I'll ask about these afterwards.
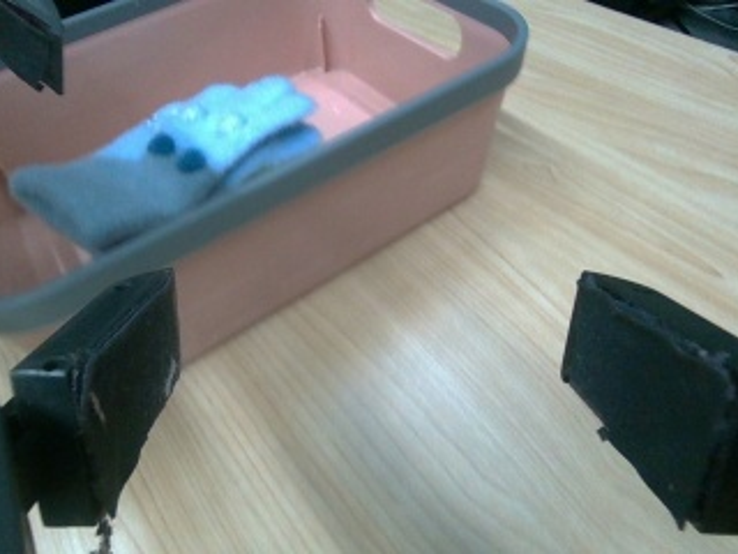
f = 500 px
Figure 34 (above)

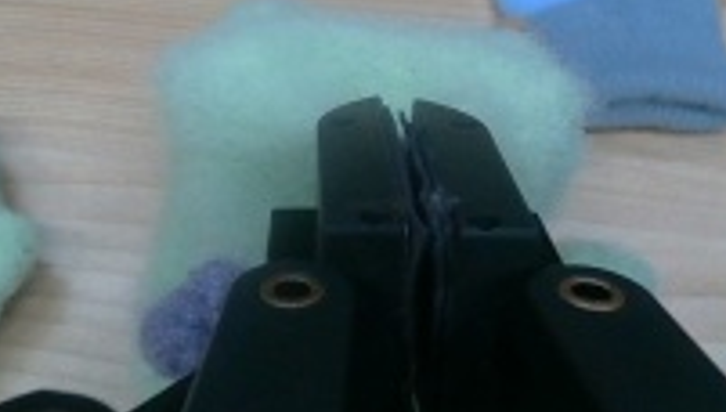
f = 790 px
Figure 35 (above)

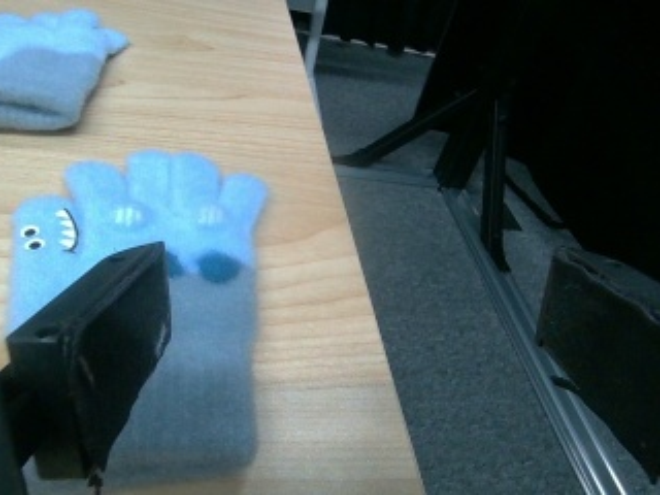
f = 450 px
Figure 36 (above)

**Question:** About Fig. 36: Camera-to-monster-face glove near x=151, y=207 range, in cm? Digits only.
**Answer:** 16.0

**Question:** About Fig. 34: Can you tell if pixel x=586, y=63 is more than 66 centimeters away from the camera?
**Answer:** no

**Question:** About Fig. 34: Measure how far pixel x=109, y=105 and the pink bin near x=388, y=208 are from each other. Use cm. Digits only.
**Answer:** 19.4

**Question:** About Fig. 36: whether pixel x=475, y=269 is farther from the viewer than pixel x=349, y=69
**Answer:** no

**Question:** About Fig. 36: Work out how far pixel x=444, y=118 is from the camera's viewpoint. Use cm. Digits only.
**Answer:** 123.2

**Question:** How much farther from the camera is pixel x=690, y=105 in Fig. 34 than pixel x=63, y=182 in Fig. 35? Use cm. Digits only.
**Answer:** 12.8

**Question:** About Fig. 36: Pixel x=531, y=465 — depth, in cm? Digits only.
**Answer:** 79.2

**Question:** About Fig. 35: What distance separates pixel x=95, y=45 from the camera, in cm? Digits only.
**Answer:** 23.2

